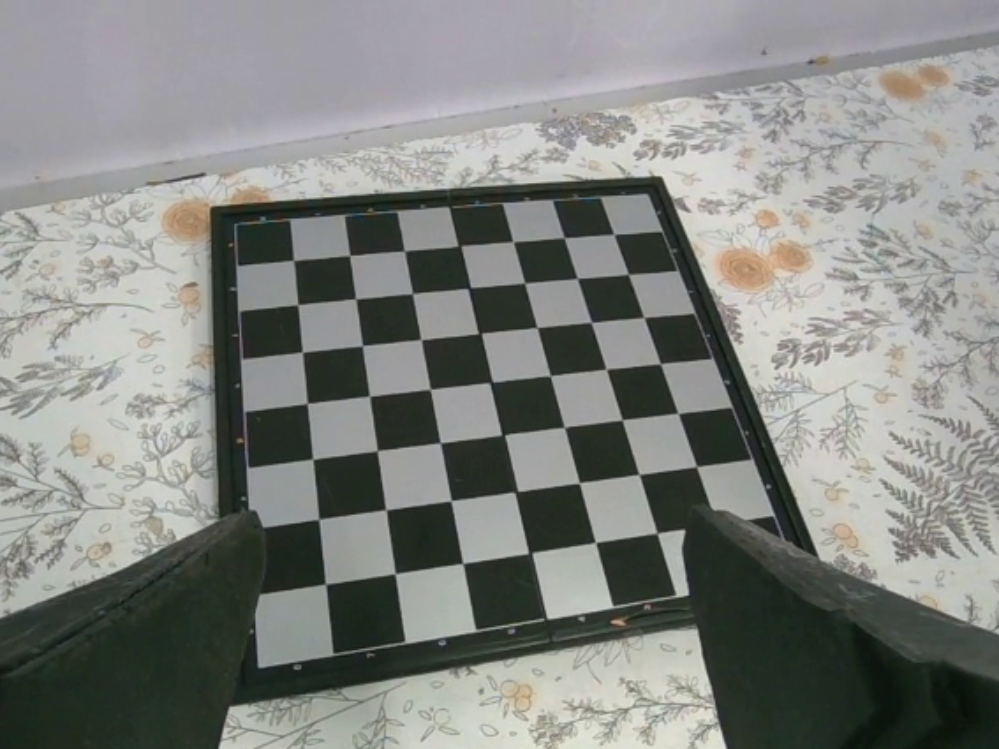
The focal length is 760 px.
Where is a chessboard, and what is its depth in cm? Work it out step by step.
Position in the image: (490, 415)
Edge pixels: (219, 455), (750, 400)
Size in pixels = √((750 - 219)² + (455 - 400)²) = 534 px
Actual size ≈ 31.2 cm
Distance from the camera = focal length × actual size / size in pixels = 760 × 31.2 / 534 = 44.4 cm
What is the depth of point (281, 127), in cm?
56.0
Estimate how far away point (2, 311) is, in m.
0.466
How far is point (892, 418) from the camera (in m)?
0.491
